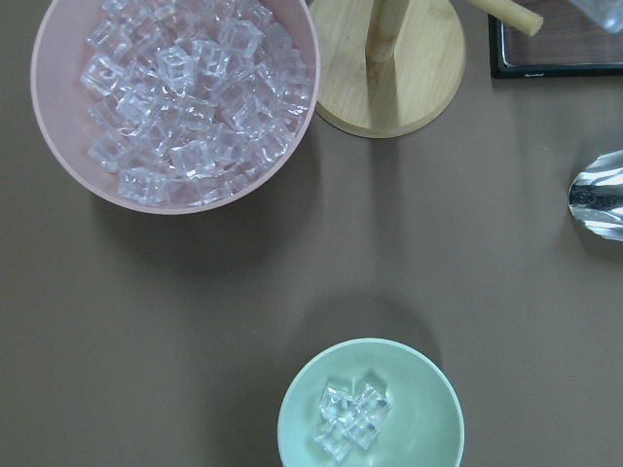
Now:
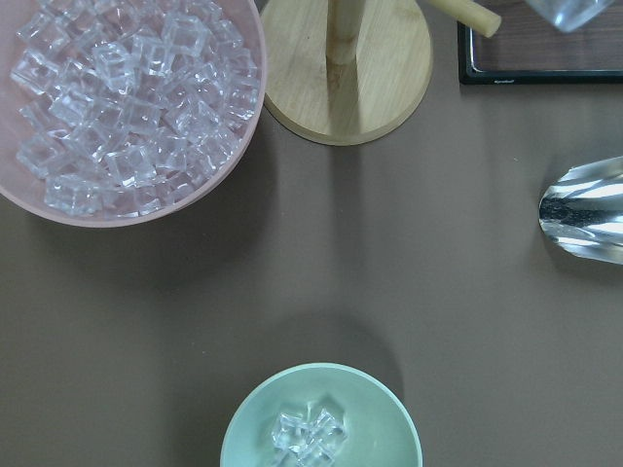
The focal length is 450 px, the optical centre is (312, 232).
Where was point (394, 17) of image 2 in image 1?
[429, 16]
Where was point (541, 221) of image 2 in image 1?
[571, 206]
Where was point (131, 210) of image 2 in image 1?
[194, 200]
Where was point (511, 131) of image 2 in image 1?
[541, 122]
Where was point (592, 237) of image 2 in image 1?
[617, 220]
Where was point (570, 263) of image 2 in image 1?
[599, 245]
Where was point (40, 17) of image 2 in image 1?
[106, 25]
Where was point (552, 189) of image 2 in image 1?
[581, 176]
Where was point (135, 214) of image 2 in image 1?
[197, 203]
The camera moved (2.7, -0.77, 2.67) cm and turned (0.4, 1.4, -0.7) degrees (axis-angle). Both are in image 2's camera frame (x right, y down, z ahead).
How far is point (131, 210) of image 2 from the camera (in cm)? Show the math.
Same point in image 1: (194, 200)
Lens distortion: small
With the camera's turn undone = (194, 200) rotated by (-0.4, -1.4, 0.7) degrees = (183, 201)
Parallax in x = 183 - 131 = 52 px
Pixels from centre = 183 - 312 = -129 px
Depth = (focal length · move right - pixels from centre · move ahead) / parallax = (450 · 2.7 - (-129) · 2.67) / 52 = (1215 - (-344.43)) / 52 = 1559.43 / 52 = 30.0 cm
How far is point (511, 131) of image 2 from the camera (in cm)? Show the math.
Same point in image 1: (541, 122)
Lens distortion: small
With the camera's turn undone = (541, 122) rotated by (-0.4, -1.4, 0.7) degrees = (528, 129)
Parallax in x = 528 - 511 = 17 px
Pixels from centre = 528 - 312 = 216 px
Depth = (focal length · move right - pixels from centre · move ahead) / parallax = (450 · 2.7 - 216 · 2.67) / 17 = (1215 - 576.72) / 17 = 638.28 / 17 = 37.5 cm
